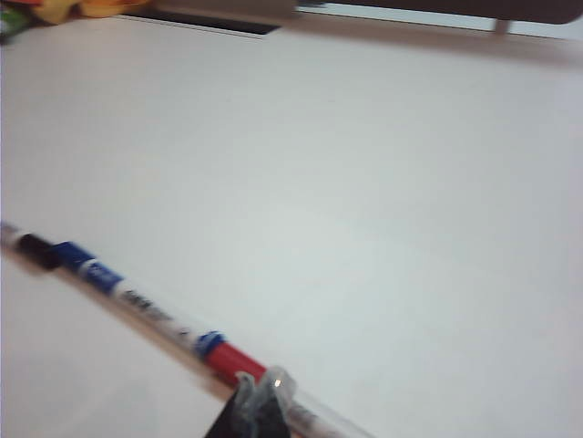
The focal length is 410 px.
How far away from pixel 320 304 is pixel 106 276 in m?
0.129

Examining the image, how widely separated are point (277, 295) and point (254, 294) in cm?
1.4

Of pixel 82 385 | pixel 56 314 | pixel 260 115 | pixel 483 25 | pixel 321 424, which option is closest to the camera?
pixel 321 424

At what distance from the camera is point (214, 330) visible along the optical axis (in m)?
0.231

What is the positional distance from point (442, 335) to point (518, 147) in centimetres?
21.9

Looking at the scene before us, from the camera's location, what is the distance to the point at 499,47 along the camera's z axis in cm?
54.8

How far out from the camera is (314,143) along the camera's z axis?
38.6 cm

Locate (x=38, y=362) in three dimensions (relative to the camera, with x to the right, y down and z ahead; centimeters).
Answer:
(-13.7, 7.7, 22.1)

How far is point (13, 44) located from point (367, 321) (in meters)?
0.777

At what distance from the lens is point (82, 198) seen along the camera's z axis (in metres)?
0.337

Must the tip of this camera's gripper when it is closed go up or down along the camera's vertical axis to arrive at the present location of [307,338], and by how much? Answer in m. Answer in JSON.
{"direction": "down", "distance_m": 0.028}

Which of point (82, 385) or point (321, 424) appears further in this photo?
point (82, 385)

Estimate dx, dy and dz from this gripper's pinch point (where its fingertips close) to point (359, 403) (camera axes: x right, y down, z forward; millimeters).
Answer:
(38, 50, 100)

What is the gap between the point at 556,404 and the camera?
0.191 m

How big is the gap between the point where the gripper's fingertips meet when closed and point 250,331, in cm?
13.8

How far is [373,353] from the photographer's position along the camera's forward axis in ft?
0.709

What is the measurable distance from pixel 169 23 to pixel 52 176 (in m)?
0.483

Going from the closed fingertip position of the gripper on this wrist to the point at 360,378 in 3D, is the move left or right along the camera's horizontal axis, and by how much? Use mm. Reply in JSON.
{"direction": "right", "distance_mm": 40}

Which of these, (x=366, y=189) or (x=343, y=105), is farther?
(x=343, y=105)

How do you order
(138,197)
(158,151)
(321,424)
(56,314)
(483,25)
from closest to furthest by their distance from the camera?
(321,424)
(56,314)
(138,197)
(158,151)
(483,25)

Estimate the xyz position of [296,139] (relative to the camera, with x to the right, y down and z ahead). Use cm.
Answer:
(0.0, -7.5, 39.4)

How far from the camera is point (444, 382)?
202mm

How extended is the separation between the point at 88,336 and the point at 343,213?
181 mm

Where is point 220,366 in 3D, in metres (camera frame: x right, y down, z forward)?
(-0.037, 0.072, 0.201)

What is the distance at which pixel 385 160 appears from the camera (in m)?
0.358

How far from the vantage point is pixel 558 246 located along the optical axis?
0.268 meters

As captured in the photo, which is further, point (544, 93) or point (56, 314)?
point (544, 93)
